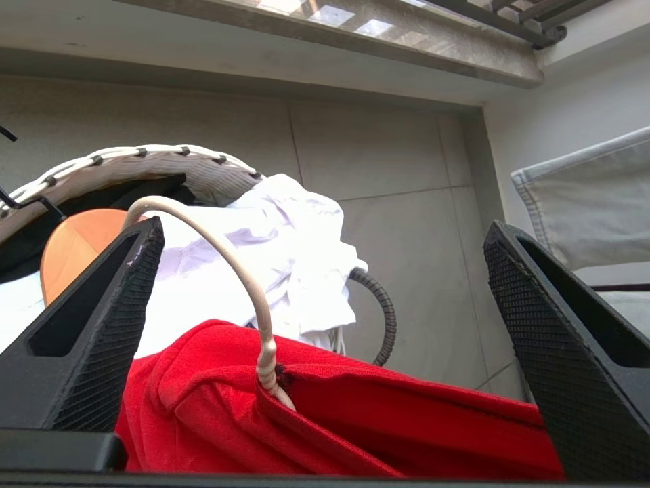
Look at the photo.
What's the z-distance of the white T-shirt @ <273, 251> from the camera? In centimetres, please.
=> The depth is 44.5 cm.
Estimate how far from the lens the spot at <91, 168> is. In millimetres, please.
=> About 358 mm from the camera.
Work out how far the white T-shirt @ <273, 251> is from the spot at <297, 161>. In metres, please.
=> Approximately 0.560 m.
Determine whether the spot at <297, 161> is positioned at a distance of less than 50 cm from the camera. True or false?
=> False.
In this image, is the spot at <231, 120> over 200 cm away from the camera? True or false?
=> False.
